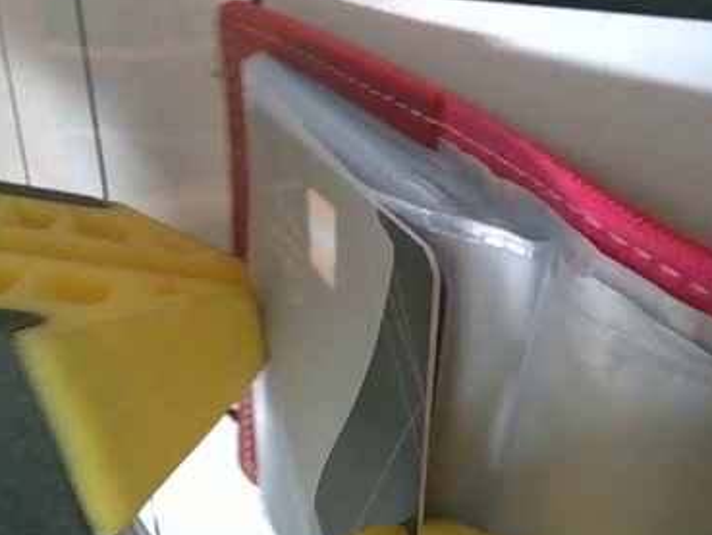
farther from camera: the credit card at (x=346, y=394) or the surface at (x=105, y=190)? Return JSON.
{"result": "surface at (x=105, y=190)"}
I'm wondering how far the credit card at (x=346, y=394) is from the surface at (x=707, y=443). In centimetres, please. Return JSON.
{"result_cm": 5.4}
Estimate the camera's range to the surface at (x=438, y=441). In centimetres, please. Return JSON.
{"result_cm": 9.5}
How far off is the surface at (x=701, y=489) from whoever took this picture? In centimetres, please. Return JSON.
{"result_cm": 7.0}
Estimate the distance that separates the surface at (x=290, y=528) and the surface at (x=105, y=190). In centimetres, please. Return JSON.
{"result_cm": 12.8}
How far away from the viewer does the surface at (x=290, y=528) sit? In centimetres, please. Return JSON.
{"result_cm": 14.2}
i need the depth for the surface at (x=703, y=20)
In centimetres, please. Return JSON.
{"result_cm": 6.6}
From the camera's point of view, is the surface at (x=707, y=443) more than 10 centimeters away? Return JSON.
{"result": false}
